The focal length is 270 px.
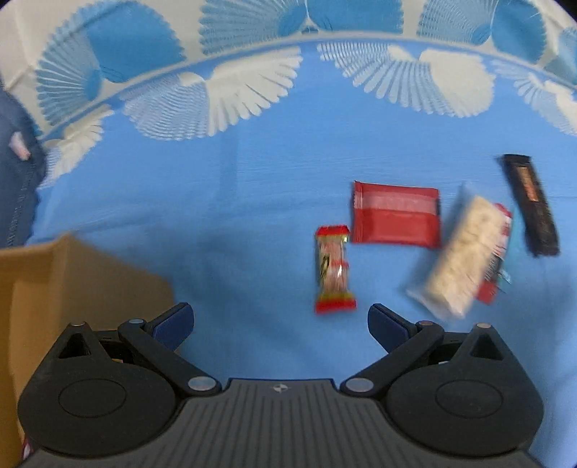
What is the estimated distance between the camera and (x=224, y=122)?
0.289 m

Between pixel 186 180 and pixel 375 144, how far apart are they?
200 millimetres

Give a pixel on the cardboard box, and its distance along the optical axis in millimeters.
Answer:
(72, 288), 111 millimeters

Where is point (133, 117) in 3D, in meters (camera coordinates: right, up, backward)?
(-0.220, 0.182, -0.320)

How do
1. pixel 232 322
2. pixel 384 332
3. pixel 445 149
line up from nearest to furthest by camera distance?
1. pixel 384 332
2. pixel 232 322
3. pixel 445 149

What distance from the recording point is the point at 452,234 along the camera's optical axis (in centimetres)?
20.7

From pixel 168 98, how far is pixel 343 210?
0.287 meters

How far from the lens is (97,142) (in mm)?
327

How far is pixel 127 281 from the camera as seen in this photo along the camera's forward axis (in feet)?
0.549

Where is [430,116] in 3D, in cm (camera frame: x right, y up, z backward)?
(17.2, 14.5, -25.4)

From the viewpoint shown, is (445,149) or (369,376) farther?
(445,149)

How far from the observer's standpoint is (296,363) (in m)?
0.194

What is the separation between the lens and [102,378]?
5.1 cm

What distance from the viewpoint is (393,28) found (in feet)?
0.867

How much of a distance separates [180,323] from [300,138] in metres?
0.217

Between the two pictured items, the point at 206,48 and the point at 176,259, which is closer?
the point at 176,259

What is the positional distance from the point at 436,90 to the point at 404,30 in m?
0.109

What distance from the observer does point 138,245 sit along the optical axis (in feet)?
0.831
